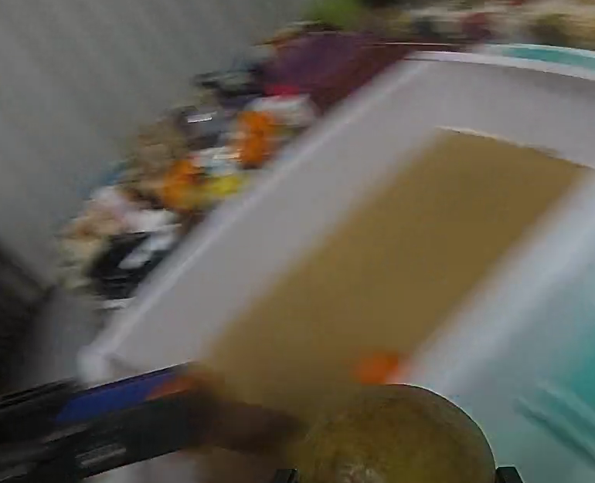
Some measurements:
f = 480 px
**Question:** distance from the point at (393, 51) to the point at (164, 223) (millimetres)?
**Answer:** My estimate is 666 mm.

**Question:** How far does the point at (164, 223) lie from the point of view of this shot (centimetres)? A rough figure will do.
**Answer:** It's 88 cm away.

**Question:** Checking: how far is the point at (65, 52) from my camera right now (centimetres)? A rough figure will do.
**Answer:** 251 cm from the camera.

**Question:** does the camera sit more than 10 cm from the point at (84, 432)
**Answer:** Yes.

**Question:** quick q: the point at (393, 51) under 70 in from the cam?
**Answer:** Yes.

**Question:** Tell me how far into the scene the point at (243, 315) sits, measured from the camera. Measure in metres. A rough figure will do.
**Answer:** 0.49 m or so.

